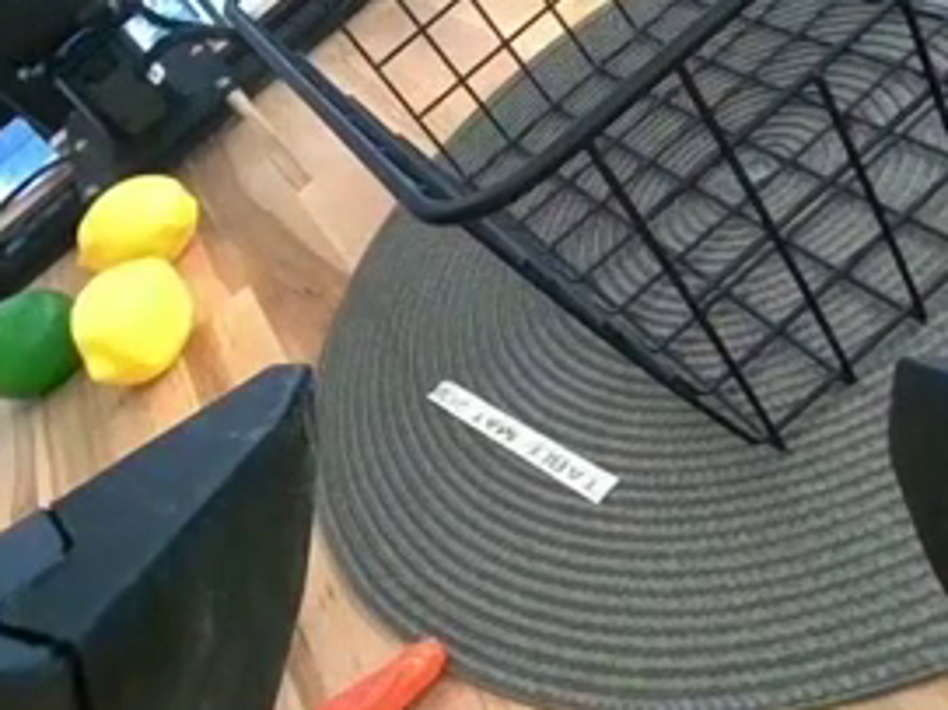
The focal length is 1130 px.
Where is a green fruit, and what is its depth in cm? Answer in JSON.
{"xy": [19, 337], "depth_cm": 58.0}
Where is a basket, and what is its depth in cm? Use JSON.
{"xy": [743, 75], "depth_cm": 44.3}
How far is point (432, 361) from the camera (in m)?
0.420
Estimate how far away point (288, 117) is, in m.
0.686
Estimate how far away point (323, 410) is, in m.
0.436
